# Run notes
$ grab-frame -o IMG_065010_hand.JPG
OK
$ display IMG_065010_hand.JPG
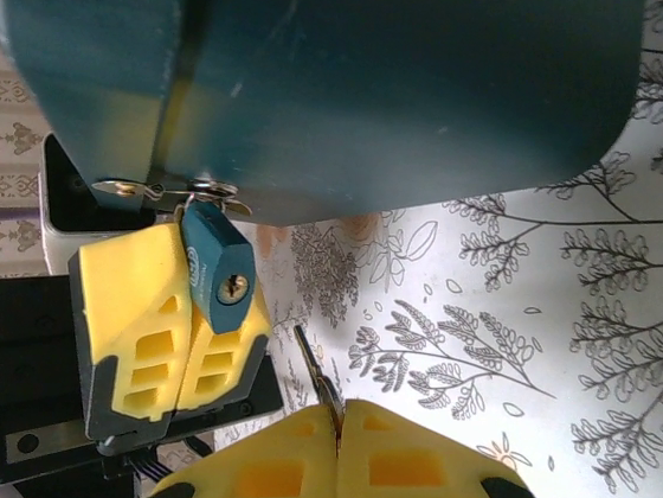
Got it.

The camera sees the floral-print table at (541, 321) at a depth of 108 millimetres.
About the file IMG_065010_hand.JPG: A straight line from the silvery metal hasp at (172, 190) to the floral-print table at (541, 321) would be 94 millimetres long.
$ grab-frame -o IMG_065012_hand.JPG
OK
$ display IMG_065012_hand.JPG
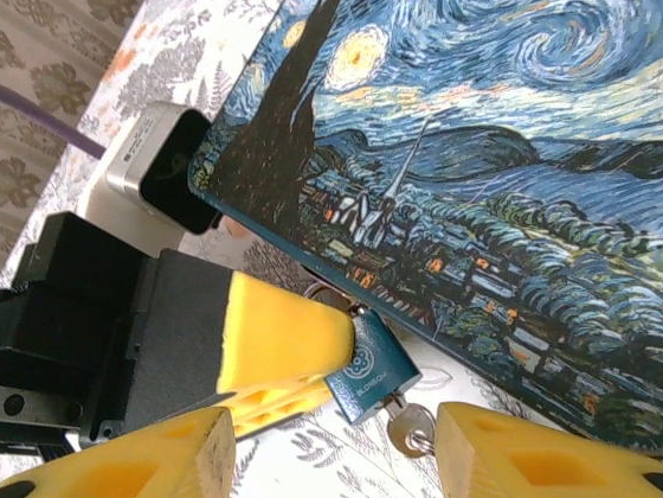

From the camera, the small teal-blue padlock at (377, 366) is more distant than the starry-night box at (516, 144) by 36 millimetres.
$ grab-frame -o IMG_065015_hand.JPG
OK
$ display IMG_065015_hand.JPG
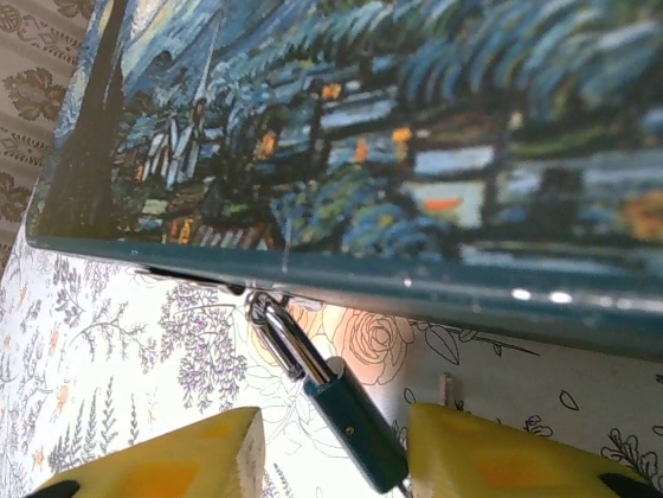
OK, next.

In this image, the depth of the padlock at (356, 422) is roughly 91 millimetres.
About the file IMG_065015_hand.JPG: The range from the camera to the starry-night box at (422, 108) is 36 millimetres.
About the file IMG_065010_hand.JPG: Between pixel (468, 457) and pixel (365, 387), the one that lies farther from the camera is pixel (365, 387).
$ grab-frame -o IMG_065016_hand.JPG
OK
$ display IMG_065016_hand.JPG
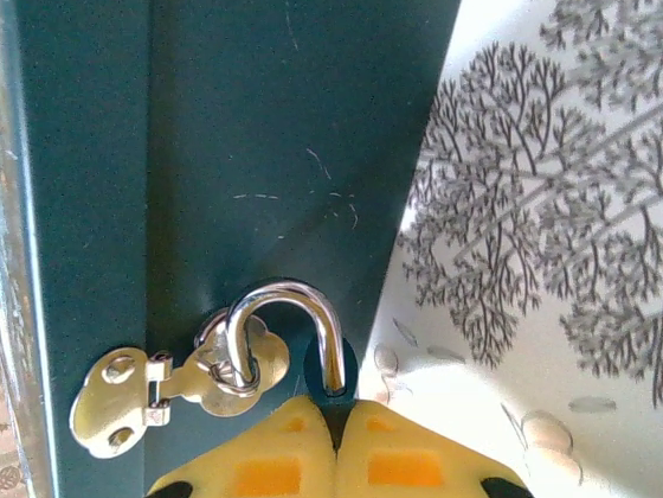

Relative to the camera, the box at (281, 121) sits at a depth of 76 millimetres.
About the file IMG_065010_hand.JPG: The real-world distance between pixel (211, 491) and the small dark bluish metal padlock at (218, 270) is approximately 51 millimetres.
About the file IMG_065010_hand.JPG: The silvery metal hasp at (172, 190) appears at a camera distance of 113 millimetres.
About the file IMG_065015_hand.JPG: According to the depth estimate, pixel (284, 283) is 44 millimetres from the camera.
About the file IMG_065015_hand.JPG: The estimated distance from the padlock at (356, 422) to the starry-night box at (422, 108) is 71 millimetres.
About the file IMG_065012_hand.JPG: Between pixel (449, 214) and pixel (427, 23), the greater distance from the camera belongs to pixel (427, 23).
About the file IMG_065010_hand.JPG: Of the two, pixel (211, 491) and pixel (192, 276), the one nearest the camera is pixel (211, 491).
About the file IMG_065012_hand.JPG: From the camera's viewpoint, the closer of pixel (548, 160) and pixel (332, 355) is pixel (548, 160).
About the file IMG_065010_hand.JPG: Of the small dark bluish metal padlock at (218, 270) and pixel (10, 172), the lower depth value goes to the small dark bluish metal padlock at (218, 270).
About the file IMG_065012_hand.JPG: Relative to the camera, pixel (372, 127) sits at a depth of 123 millimetres.
